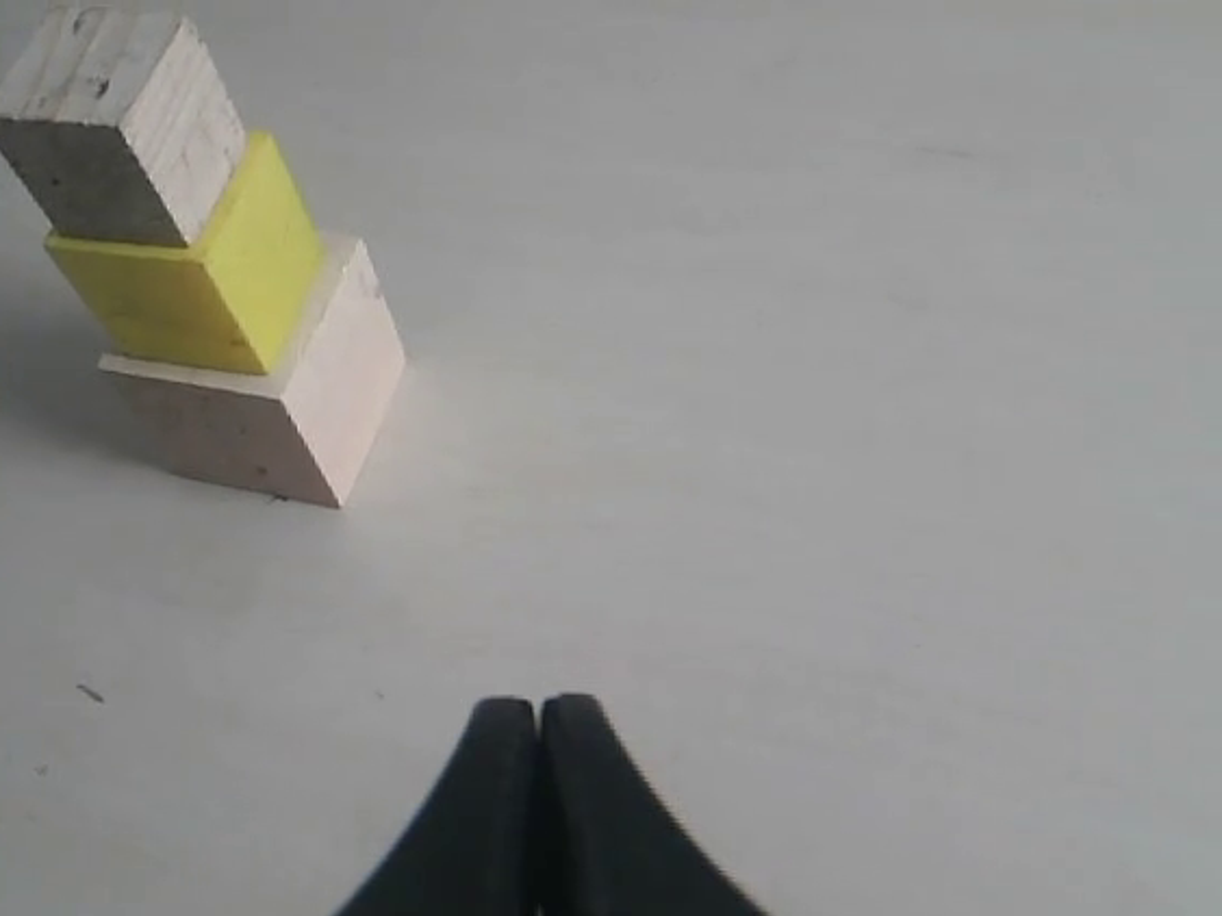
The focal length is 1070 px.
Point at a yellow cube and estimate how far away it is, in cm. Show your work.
Location: (215, 302)
Opposite edges: (106, 329), (314, 225)
Apparent span = √((314 - 106)² + (329 - 225)²) = 233 px
True span ≈ 8.4 cm
Depth = focal length · true span / apparent span = 1070 · 8.4 / 233 = 38.6 cm
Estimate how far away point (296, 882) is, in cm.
37.2
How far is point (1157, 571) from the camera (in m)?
0.385
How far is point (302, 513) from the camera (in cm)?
45.4
